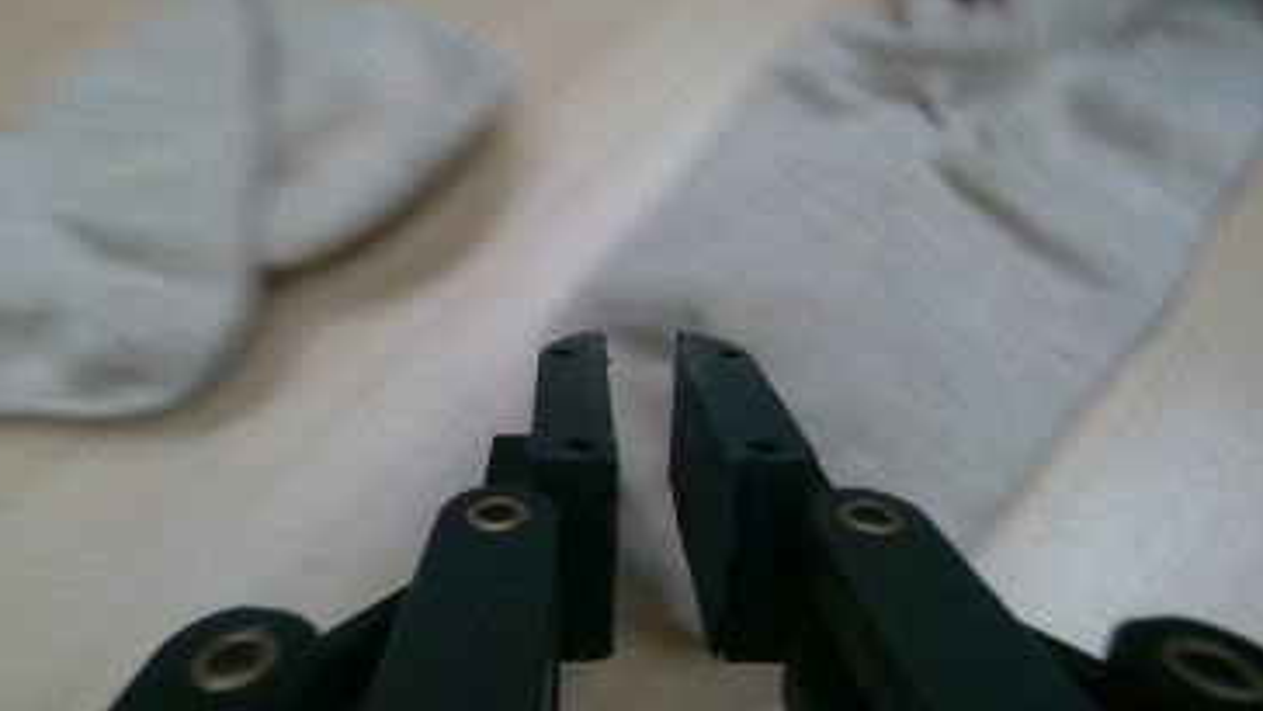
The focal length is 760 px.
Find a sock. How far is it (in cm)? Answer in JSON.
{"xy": [924, 230], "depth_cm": 13.8}
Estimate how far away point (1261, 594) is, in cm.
11.8
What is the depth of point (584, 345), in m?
0.102
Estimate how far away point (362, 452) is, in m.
0.128
